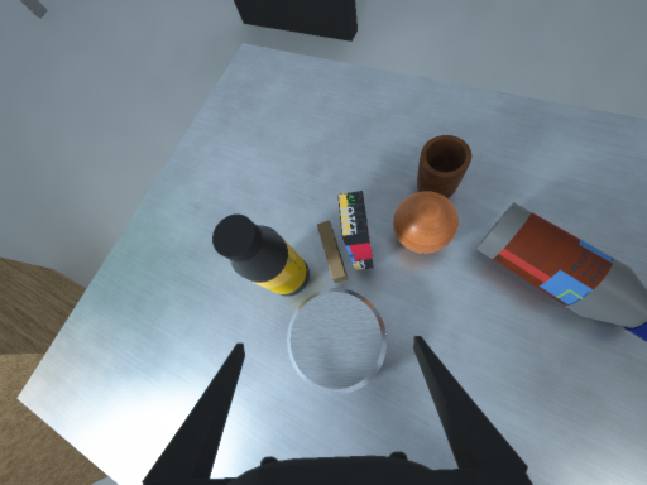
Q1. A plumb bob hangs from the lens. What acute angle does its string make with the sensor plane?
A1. 69°

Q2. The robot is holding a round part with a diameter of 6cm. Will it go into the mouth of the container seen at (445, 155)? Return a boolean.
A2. false

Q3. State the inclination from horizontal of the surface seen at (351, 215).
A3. 0°

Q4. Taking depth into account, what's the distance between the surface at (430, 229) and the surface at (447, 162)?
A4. 9cm

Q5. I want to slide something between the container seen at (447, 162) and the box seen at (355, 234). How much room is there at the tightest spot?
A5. 7cm

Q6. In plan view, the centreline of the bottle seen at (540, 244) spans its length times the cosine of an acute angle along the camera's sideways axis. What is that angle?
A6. 41°

